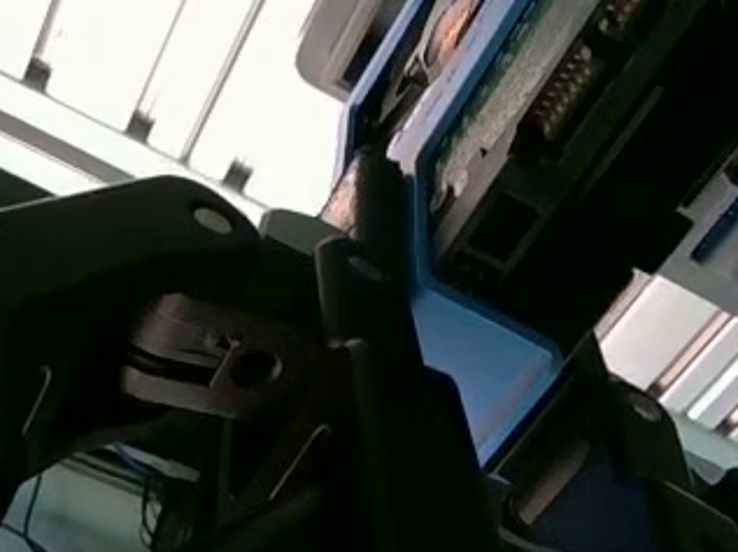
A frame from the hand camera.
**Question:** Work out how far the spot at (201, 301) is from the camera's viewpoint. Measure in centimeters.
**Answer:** Approx. 10.9 centimeters

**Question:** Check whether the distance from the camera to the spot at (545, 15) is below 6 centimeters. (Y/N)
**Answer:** N

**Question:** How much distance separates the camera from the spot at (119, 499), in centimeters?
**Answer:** Approx. 134.8 centimeters

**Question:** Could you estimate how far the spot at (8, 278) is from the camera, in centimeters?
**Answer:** Approx. 9.0 centimeters

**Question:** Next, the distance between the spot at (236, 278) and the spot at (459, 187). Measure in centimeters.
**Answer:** Approx. 4.3 centimeters

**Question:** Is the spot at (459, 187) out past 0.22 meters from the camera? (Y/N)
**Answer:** N

